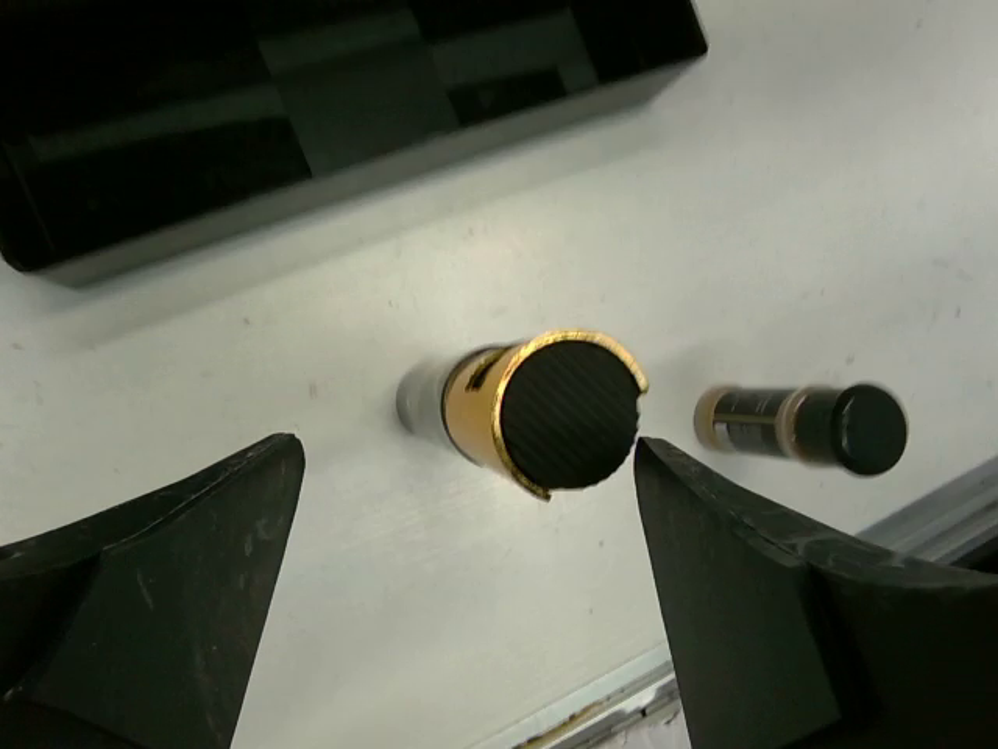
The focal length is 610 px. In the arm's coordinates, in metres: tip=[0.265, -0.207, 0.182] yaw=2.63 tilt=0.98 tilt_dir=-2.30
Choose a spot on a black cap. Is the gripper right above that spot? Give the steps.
Black cap: pixel (569, 401)
Where the gripper would land: (375, 433)
Gap right in the image ≈ 0.024 m
Gap up in the image ≈ 0.012 m
Image right, in the arm's axes = (cos(yaw), sin(yaw)) = (cos(2.63), sin(2.63)) = (-0.872, 0.490)
Image up, in the arm's axes = (-sin(yaw), cos(yaw)) = (-0.490, -0.872)
Move = gap right × image right + gap up × image up = 0.024 × (-0.872, 0.490) + 0.012 × (-0.490, -0.872) = (-0.027, 0.001) m
New position = tip + move = (0.265, -0.207) + (-0.027, 0.001) = (0.238, -0.206) m
Length of the move = √((-0.027)² + 0.001²) = 0.027 m
Lined up (within 0.02 m)? 0.027 ≥ 0.02, so no
